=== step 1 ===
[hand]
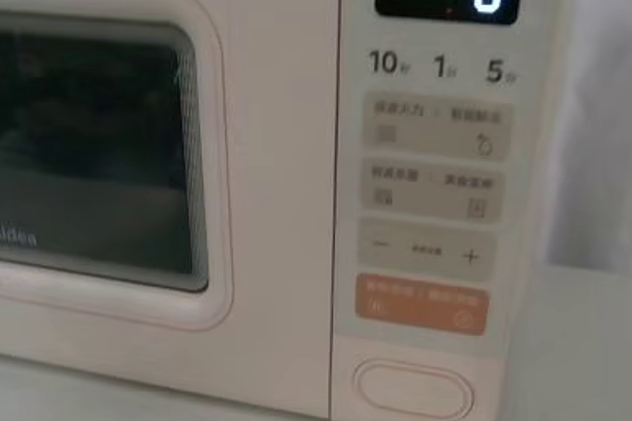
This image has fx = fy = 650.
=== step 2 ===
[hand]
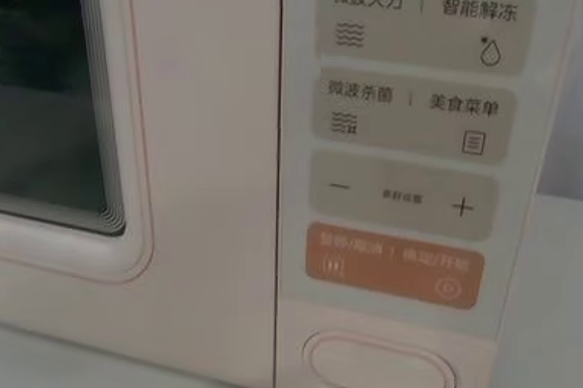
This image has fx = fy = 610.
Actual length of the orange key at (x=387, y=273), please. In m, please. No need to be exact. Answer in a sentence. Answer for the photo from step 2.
The estimated length of the orange key at (x=387, y=273) is 0.06 m.
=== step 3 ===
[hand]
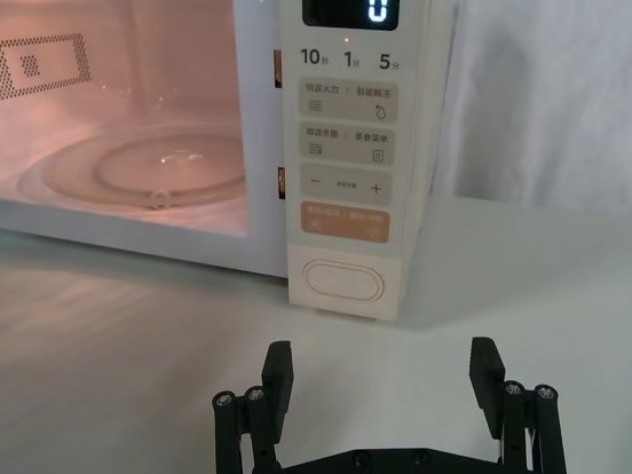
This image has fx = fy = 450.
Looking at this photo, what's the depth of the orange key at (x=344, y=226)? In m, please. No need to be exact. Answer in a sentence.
From where the picture was taken, the orange key at (x=344, y=226) is about 0.30 m away.
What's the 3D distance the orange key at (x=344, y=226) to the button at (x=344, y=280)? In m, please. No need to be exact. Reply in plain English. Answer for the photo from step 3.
Straight-line distance, the orange key at (x=344, y=226) to the button at (x=344, y=280): 0.04 m.
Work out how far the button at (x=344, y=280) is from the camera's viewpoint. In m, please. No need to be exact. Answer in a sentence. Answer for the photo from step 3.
From the lens, the button at (x=344, y=280) is about 0.31 m away.
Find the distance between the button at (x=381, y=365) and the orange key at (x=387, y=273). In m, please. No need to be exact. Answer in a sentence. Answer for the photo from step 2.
In the real scene, the button at (x=381, y=365) and the orange key at (x=387, y=273) are separated by 0.04 m, point to point.
